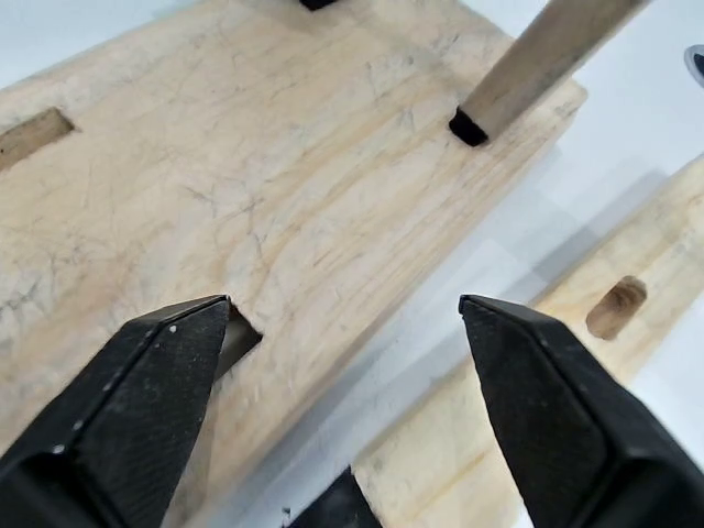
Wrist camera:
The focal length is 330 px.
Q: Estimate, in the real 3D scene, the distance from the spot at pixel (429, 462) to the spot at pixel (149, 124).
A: approx. 14.2 centimeters
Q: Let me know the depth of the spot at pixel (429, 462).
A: approx. 9.2 centimeters
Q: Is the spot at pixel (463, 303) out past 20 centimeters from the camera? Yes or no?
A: no
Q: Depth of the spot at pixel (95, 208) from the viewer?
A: approx. 10.5 centimeters
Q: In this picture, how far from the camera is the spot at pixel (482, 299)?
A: approx. 9.2 centimeters
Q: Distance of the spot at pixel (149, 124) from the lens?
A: approx. 11.7 centimeters
